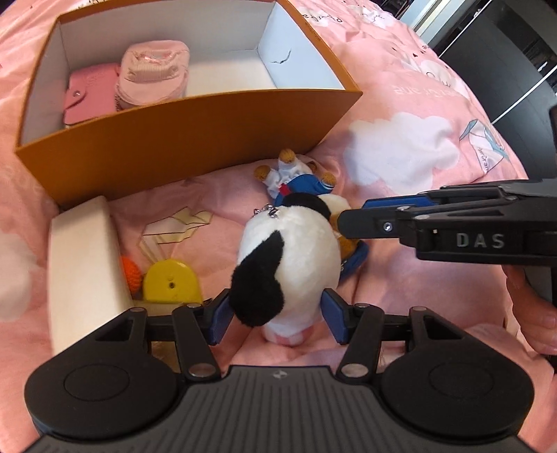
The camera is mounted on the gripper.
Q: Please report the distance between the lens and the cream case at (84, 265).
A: 0.143 m
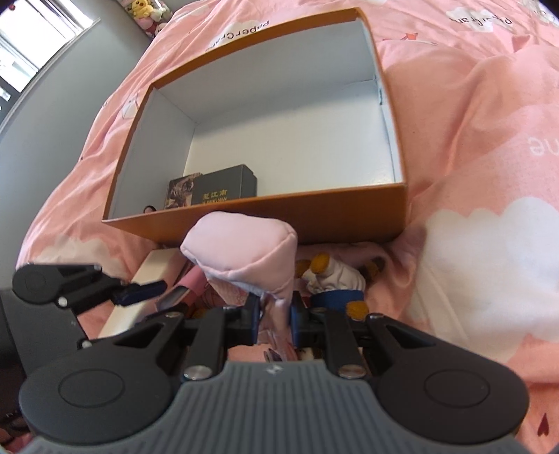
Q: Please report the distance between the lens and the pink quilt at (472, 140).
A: 0.172 m
